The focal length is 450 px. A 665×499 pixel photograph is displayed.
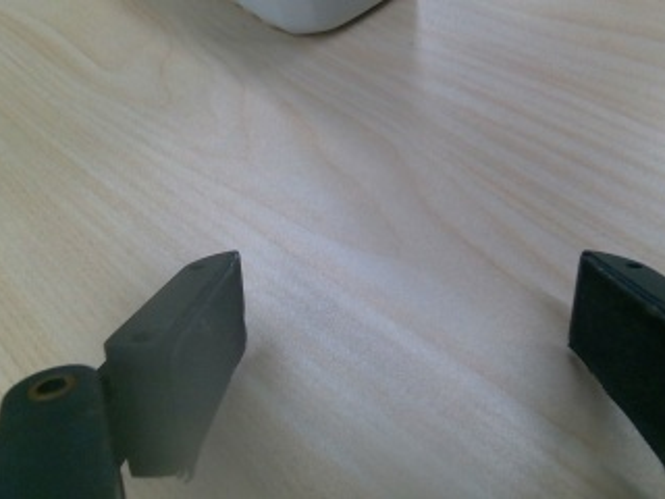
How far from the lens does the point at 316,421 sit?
10.2 centimetres

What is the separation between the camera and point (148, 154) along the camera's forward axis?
14.7cm

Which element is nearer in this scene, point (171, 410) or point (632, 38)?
point (171, 410)

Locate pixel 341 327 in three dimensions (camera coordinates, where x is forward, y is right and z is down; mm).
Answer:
(112, 3, 19)

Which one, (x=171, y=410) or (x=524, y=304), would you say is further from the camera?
(x=524, y=304)

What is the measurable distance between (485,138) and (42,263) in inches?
5.23

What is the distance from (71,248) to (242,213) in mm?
49

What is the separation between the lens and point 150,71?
167 millimetres

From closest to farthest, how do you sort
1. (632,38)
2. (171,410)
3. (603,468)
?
(171,410)
(603,468)
(632,38)

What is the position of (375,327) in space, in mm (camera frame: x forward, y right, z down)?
(111, 11, 19)

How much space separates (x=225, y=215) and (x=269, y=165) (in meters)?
0.021

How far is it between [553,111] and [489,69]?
27mm

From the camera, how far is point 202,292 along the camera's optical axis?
0.262 feet

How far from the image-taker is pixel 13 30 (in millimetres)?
190

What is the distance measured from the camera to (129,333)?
6.7 centimetres

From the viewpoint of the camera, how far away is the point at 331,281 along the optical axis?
11.8 cm

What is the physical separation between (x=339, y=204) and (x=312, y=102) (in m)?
0.043

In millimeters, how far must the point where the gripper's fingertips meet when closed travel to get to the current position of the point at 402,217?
21

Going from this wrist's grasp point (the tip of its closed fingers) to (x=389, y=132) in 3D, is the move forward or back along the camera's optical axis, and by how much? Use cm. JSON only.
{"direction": "forward", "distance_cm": 2.9}

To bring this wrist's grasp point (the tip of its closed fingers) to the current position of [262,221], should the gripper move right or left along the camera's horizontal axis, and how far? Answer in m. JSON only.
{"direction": "left", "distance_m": 0.037}

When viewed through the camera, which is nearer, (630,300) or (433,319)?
(630,300)

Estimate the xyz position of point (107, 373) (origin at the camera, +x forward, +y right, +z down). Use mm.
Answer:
(66, -32, 17)

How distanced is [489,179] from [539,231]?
0.069 ft

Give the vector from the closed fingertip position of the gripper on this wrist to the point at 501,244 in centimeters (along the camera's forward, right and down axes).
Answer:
(0.6, 2.8, -0.8)

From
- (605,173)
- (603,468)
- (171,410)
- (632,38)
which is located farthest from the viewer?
(632,38)

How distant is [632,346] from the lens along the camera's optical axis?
0.070m

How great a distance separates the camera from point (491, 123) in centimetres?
13.8
